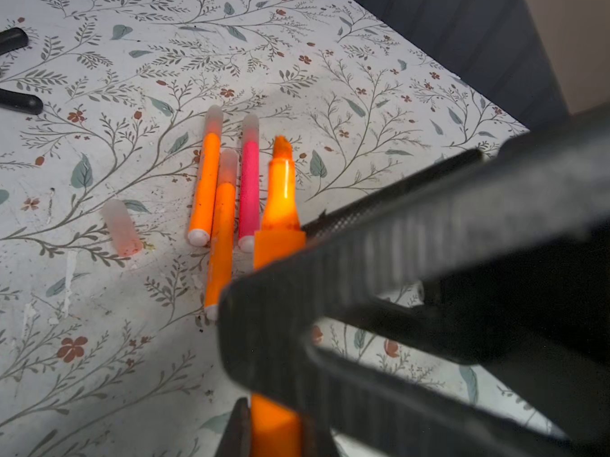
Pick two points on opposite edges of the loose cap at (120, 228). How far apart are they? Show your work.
Actual size: about 4.2 cm
Opposite edges: (109, 199), (132, 256)
Size in pixels = sqrt((132 - 109)^2 + (256 - 199)^2) = 61 px
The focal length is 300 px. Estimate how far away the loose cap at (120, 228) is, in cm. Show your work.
Depth = focal length * actual size / size in pixels = 300 * 4.2 / 61 = 20.7 cm
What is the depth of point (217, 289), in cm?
19.1
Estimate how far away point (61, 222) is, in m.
0.205
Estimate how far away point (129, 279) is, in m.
0.196
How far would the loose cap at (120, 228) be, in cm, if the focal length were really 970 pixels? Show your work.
Depth = focal length * actual size / size in pixels = 970 * 4.2 / 61 = 66.8 cm
